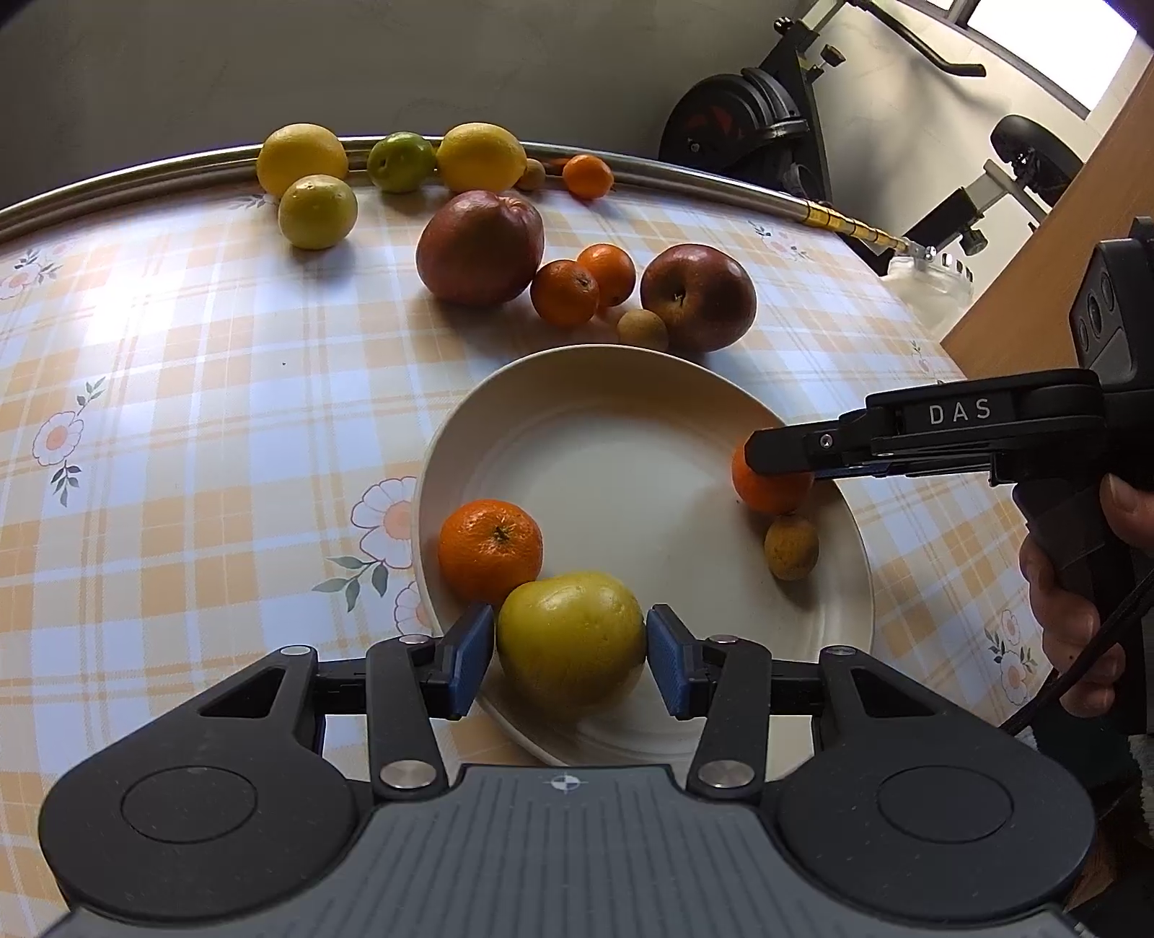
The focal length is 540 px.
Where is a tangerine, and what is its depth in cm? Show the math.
Position in the image: (491, 550)
Endpoints: (437, 546), (543, 558)
Size in the image = √((543 - 437)² + (558 - 546)²) = 107 px
Real size ≈ 3.5 cm
Depth = focal length × real size / size in the image = 540 × 3.5 / 107 = 17.7 cm
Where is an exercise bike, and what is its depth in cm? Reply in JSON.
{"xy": [765, 116], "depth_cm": 95.9}
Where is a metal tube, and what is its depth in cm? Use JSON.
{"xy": [686, 177], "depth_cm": 44.0}
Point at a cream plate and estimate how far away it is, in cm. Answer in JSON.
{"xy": [614, 448], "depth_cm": 24.8}
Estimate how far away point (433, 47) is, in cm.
94.9
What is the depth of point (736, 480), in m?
0.230
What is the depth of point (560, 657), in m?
0.131
